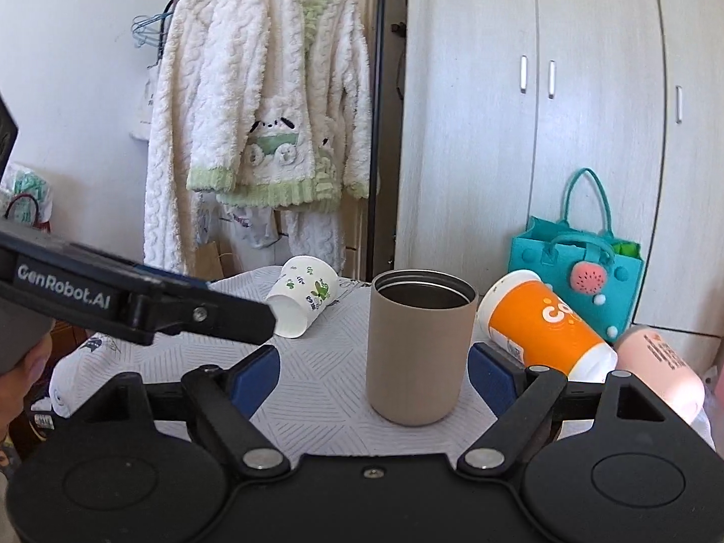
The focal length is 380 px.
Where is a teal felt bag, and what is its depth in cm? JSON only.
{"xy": [595, 272], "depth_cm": 63.5}
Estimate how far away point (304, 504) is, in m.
0.046
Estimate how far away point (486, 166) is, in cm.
88.1
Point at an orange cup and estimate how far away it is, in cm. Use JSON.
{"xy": [519, 313], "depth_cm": 32.7}
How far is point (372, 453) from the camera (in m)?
0.231
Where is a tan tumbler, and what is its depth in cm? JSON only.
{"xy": [422, 311], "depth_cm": 22.4}
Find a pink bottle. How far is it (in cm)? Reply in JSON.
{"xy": [643, 352], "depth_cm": 26.7}
